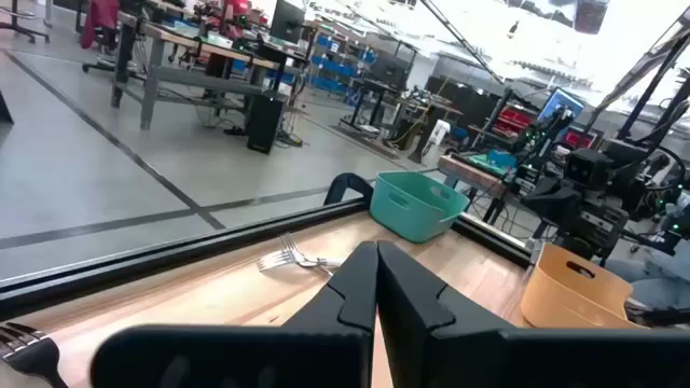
the black-handled fork at 29,355 approach-axis distance ahead of gripper: 7.7 cm
left or right from the fingertips to the black-handled fork at 29,355: left
the black-handled fork at 29,355 vertical displacement from end effector boresight, wrist camera: down by 11.6 cm
